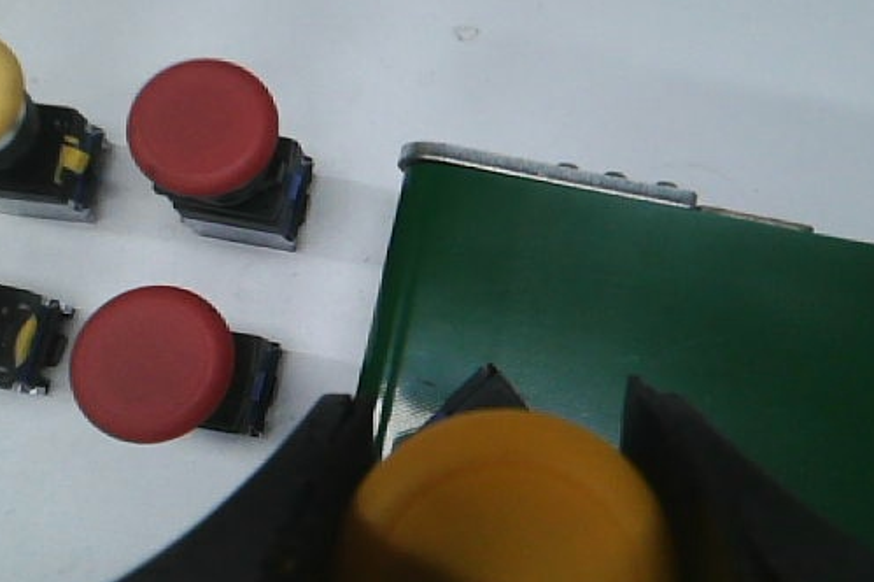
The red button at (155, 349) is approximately 3.7 centimeters in width.
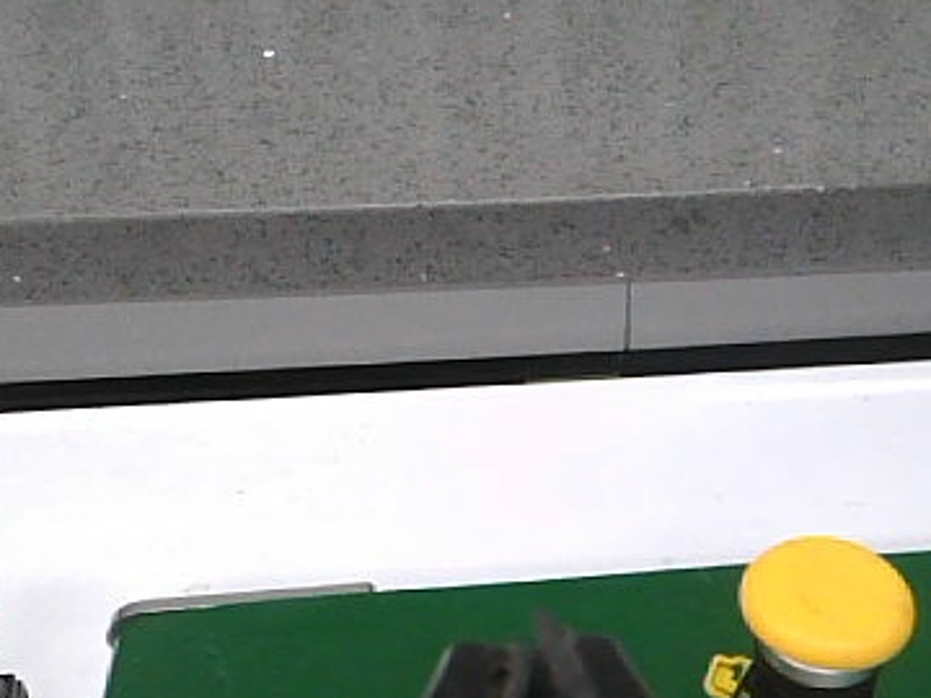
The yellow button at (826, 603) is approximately 3.9 centimeters in width.
